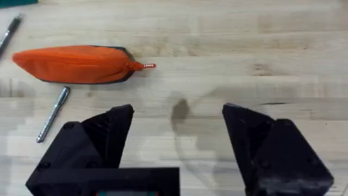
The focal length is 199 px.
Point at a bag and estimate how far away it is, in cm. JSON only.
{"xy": [73, 64], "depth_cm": 36.6}
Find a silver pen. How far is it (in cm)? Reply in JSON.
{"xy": [53, 113], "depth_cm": 45.3}
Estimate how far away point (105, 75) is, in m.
0.396
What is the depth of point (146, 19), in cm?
45.0
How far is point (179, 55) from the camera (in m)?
0.436
